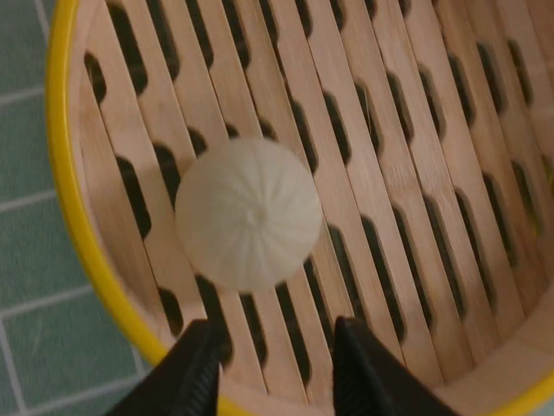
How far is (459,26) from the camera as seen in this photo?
0.755 feet

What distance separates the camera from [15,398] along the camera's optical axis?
0.215 metres

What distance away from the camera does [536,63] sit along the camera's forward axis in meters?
0.236

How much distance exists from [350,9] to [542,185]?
0.358 feet

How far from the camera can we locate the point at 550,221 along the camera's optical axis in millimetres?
233

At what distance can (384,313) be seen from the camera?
220mm

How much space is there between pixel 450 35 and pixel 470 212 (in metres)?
0.074

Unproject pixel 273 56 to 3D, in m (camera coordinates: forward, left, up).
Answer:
(0.215, 0.001, 0.059)

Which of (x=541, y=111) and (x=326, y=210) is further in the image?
(x=541, y=111)

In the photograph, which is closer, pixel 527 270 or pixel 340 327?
pixel 340 327

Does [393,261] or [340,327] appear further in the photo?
[393,261]

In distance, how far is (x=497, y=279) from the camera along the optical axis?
22.8cm

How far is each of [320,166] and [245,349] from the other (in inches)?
3.03

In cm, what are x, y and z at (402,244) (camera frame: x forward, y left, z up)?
(22.2, -5.1, -1.5)

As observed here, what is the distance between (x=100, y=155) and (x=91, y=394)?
9.9 cm

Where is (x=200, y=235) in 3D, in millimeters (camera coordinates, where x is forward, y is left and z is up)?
(202, 29, -10)

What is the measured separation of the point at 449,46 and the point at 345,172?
70mm

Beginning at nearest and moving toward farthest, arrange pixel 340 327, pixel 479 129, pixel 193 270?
pixel 340 327
pixel 193 270
pixel 479 129

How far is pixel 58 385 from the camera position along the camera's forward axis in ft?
0.717

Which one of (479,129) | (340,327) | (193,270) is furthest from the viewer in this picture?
(479,129)

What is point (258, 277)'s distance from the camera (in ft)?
0.671

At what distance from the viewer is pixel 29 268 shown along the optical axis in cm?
21.8

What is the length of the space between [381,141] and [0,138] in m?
0.154
